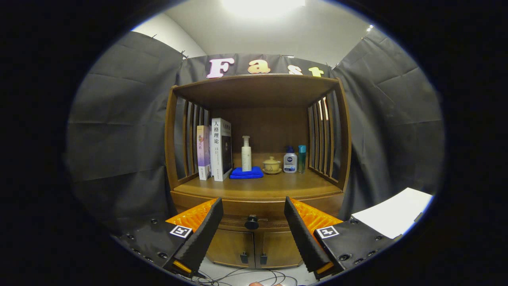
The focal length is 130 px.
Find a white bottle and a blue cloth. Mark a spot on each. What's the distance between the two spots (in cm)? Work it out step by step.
White bottle: pixel (246, 149), depth ≈ 56.2 cm
Blue cloth: pixel (254, 174), depth ≈ 50.6 cm
Gap across the image ≈ 11.8 cm
Depth gap = 56.2 − 50.6 = 5.6 cm
Straight-line distance = √(gap across the image² + depth gap²) = √(11.8² + 5.6²) = 13.1 cm
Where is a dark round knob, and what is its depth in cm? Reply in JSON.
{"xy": [251, 223], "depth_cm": 26.8}
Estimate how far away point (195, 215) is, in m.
0.092
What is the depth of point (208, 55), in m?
1.042
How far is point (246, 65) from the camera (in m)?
1.099
